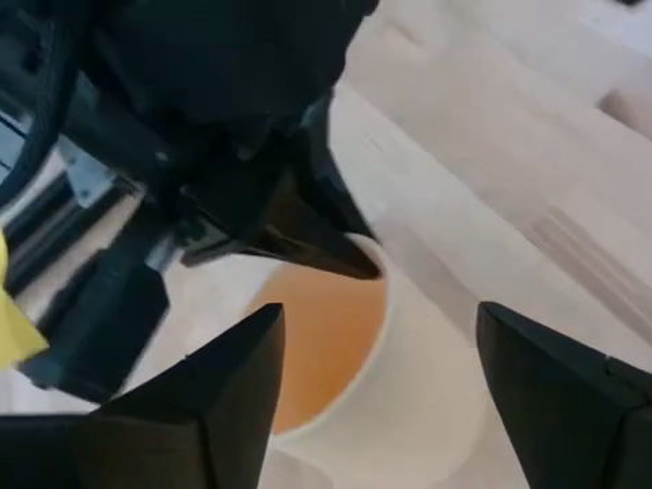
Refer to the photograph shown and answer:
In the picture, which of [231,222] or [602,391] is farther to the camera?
[231,222]

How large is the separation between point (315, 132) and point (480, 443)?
7.58 inches

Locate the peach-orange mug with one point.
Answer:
[353, 360]

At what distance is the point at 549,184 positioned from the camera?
0.895 ft

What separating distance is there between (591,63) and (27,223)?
523 mm

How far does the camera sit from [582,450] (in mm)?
66

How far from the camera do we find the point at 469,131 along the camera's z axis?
30.9 centimetres

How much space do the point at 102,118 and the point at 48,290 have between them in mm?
381

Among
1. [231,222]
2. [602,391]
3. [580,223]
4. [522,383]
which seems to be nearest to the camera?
[602,391]

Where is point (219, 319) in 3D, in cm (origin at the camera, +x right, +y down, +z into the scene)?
(-8.1, 5.8, 34.0)

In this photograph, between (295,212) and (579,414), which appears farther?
(295,212)

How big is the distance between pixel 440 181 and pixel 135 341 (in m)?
0.24

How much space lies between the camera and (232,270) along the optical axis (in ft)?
1.15

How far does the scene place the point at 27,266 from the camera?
438mm

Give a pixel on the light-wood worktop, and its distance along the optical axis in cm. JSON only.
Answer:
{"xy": [613, 177], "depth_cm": 25.9}

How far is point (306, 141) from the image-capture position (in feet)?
0.51

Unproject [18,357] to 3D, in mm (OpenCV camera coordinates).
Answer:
(-66, 24, 96)

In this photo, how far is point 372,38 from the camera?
14.88 inches

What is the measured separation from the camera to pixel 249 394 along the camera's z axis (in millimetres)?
78
